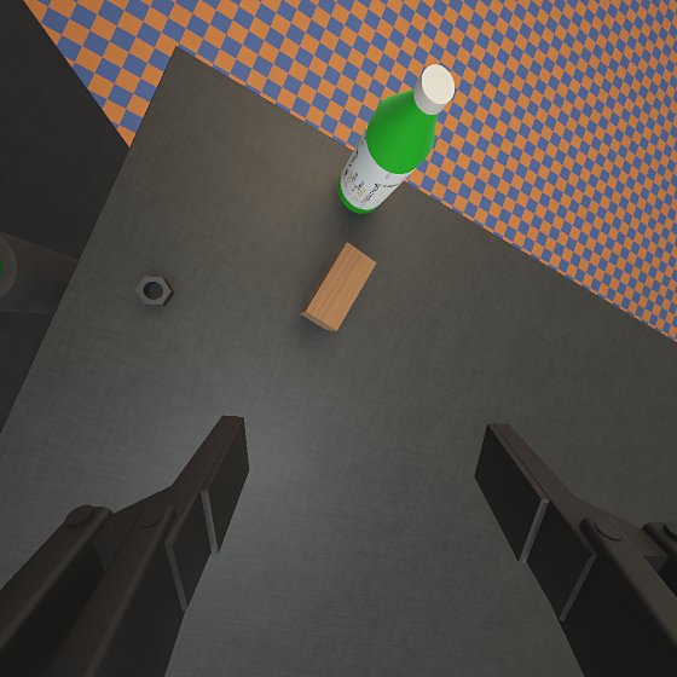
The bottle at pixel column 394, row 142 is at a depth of 28 centimetres.
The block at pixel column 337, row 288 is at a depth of 36 centimetres.
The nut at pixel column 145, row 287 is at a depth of 35 centimetres.
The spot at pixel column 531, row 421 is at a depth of 52 centimetres.
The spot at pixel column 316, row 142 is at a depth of 41 centimetres.
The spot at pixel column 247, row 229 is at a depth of 39 centimetres.
